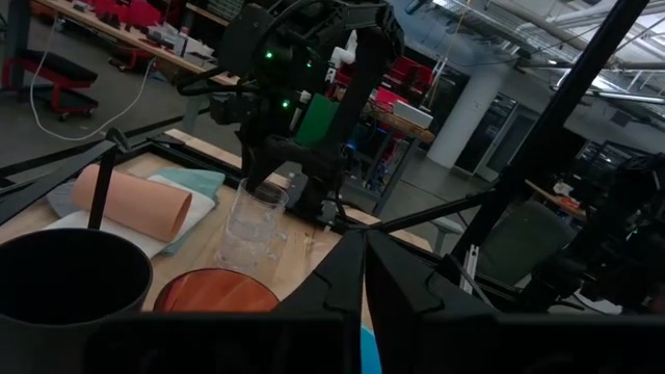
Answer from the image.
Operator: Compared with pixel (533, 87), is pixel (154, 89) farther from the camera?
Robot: No.
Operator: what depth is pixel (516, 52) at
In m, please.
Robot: 5.30 m.
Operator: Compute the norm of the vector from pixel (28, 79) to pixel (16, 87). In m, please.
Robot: 0.11 m.
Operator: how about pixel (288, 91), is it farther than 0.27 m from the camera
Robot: Yes.
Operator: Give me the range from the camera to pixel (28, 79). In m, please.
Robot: 2.53 m.
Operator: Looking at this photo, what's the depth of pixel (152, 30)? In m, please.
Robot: 2.41 m.
